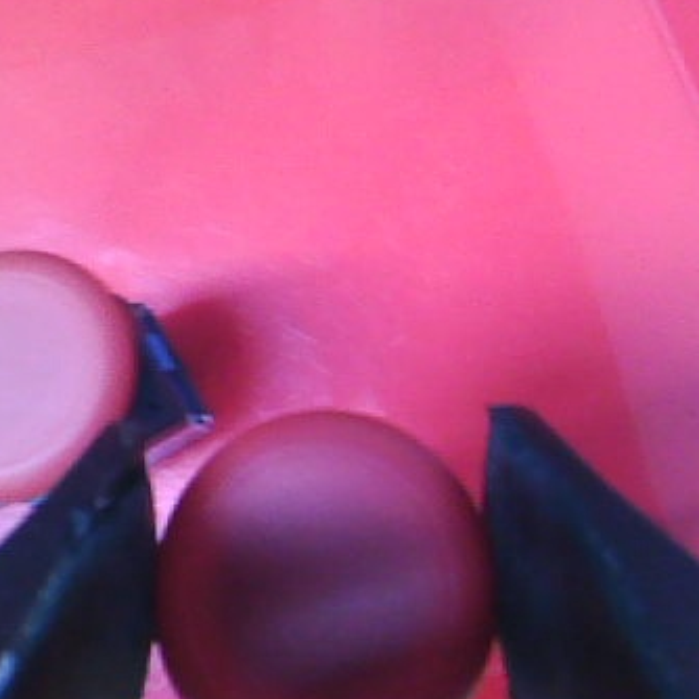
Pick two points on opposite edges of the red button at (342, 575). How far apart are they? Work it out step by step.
True size ≈ 3.4 cm
Opposite edges: (158, 575), (490, 575)
Size in pixels = 490 − 158 = 332 px
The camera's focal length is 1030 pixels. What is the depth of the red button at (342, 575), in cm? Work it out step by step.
Depth = focal length × true size / size in pixels = 1030 × 3.4 / 332 = 10.5 cm
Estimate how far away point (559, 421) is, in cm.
22.6
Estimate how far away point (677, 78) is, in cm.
24.8
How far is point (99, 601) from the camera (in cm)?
8.7
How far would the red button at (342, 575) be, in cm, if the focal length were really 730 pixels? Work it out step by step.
Depth = focal length × true size / size in pixels = 730 × 3.4 / 332 = 7.5 cm
